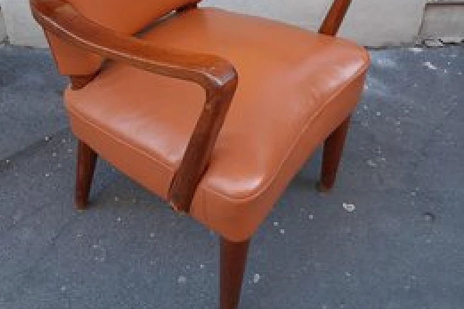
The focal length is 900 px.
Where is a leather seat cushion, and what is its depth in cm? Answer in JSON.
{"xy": [251, 128], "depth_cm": 166.8}
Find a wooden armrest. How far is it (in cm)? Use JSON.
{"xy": [156, 64], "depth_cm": 155.2}
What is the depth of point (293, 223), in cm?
203.9
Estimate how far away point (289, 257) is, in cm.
195.8
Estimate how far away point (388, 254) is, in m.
1.96
